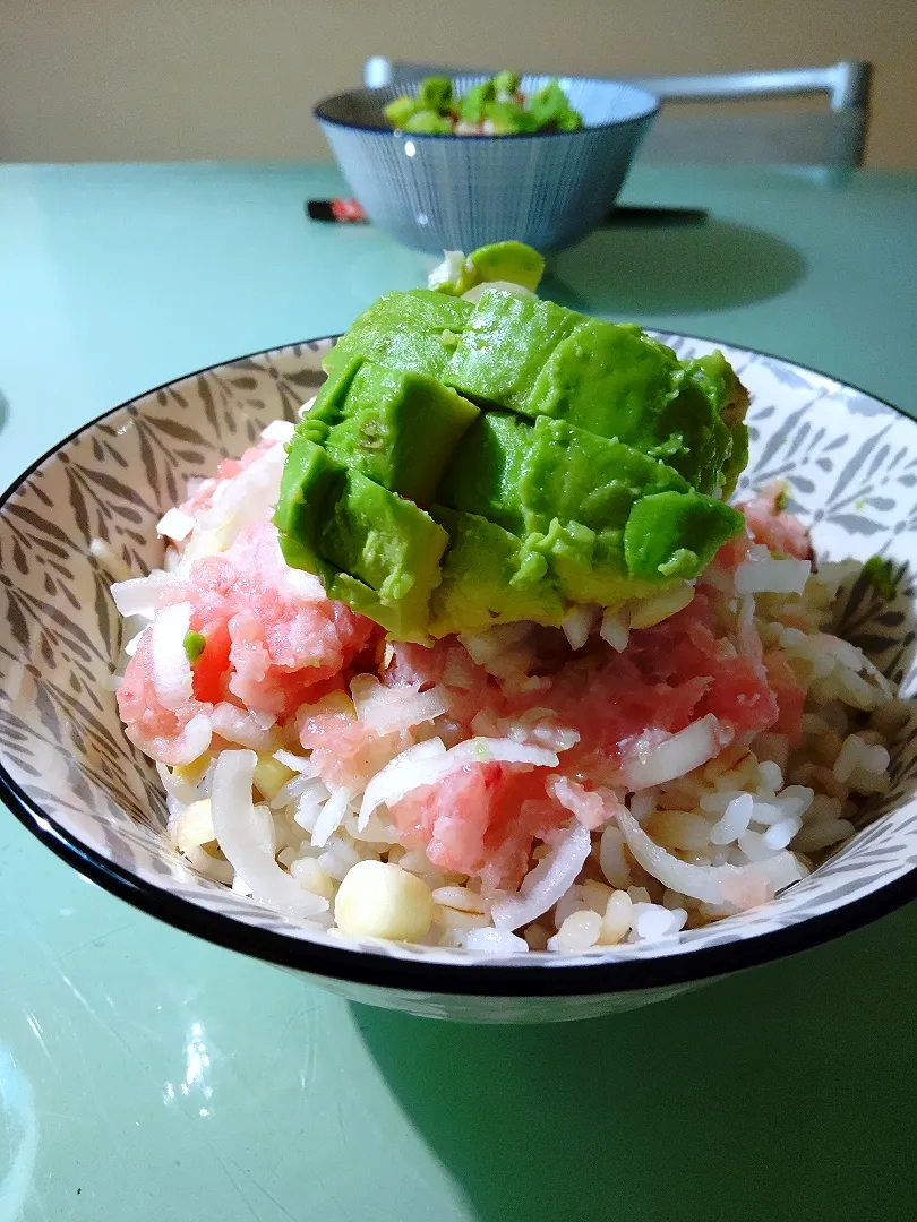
whats closer to the camera the chopstick at (610, 217) or the spot at pixel (416, 464) Answer: The spot at pixel (416, 464).
Give me the range from the camera to the spot at pixel (507, 853). Use centimetres. No need to be exact. Answer: 33 cm.
camera to the spot at pixel (224, 1007) distance pls
Use centimetres. No need to be exact. Answer: 35 cm.
does the spot at pixel (7, 677) sit further than 70 cm away from the lens Answer: Nope.
In the actual world, the spot at pixel (507, 853) is how far from the spot at pixel (7, 677) (centimetres)? No need to be exact. Answer: 13 cm.
